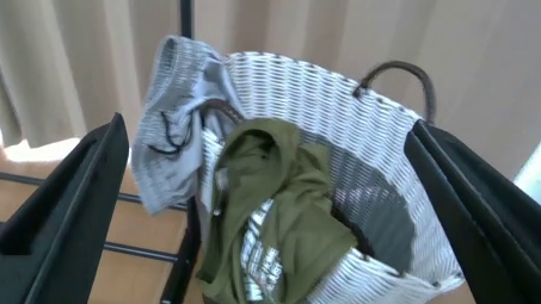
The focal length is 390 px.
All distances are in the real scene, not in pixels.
A straight line from the spot at pixel column 306, row 262 to the spot at pixel column 204, row 54 would be 26.9 cm long.
The spot at pixel column 114, row 296 has a depth from the camera of 73.2 cm.
The spot at pixel column 253, row 103 sits 78.3 cm from the camera.
The spot at pixel column 294, row 88 appears at a camera distance of 73.4 cm.
The range from the camera to the spot at pixel column 528, row 157 is 94.7 cm.
distance from the spot at pixel column 114, row 296 to the spot at pixel column 253, row 103 is roughly 46.9 cm
Looking through the camera, the spot at pixel column 321, row 22 is about 83.4 cm away.
